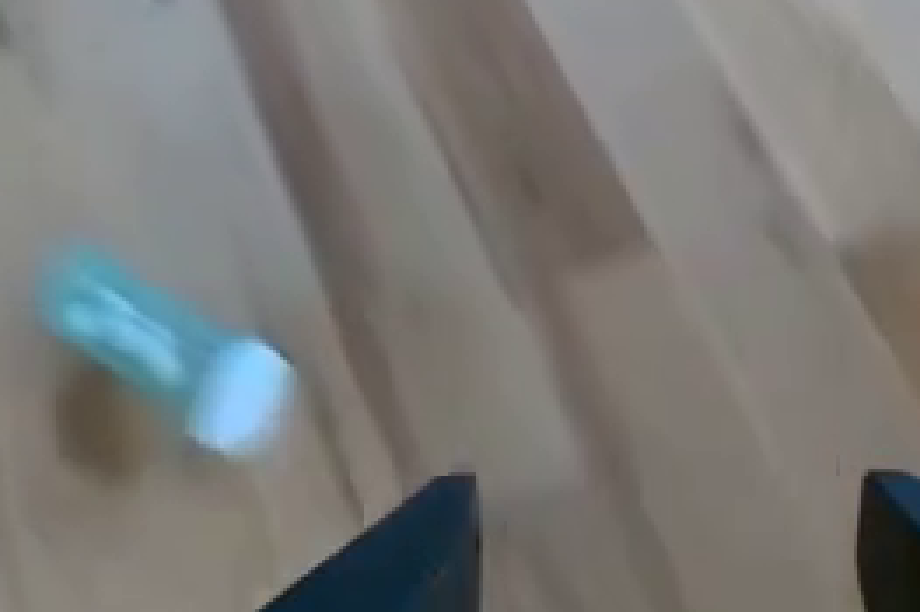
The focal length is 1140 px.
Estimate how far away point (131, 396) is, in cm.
28.7
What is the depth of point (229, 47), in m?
0.338
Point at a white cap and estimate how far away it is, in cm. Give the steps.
Location: (246, 393)
Edges: (217, 448), (267, 348)
Size in the image = √((267 − 217)² + (448 − 348)²) = 112 px
Actual size ≈ 2.7 cm
Depth = focal length × actual size / size in the image = 1140 × 2.7 / 112 = 27.5 cm
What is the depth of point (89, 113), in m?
0.325
